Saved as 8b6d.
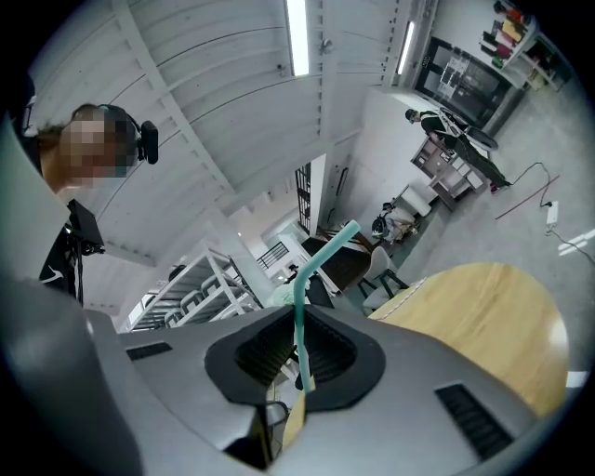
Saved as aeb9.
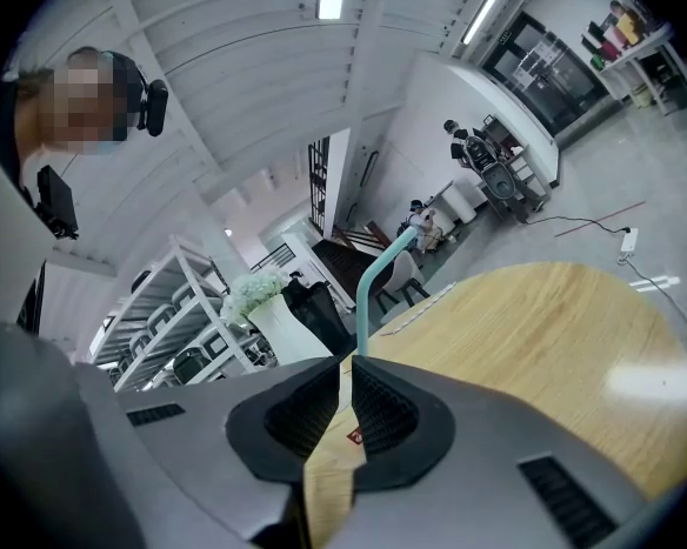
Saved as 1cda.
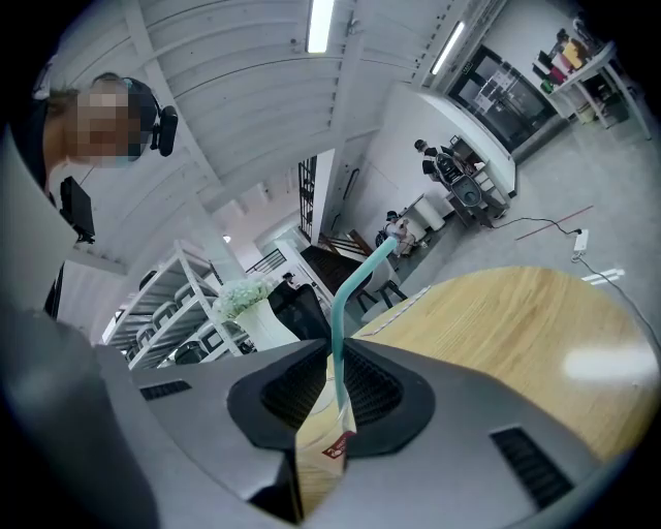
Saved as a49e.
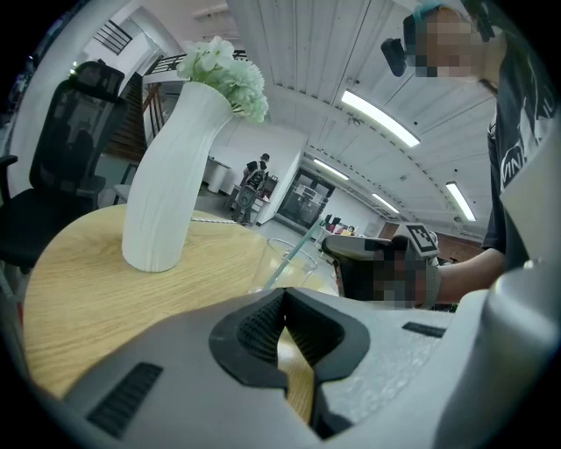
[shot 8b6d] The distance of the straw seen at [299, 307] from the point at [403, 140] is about 12.1 feet.
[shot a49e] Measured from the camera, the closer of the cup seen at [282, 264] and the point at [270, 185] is the cup seen at [282, 264].
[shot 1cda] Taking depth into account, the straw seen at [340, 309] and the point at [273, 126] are 8.4 feet apart.
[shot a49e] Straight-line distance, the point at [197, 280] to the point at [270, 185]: 10.9 feet.
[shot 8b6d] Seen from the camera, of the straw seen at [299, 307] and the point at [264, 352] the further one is the straw seen at [299, 307].
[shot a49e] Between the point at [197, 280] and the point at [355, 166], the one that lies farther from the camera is the point at [355, 166].
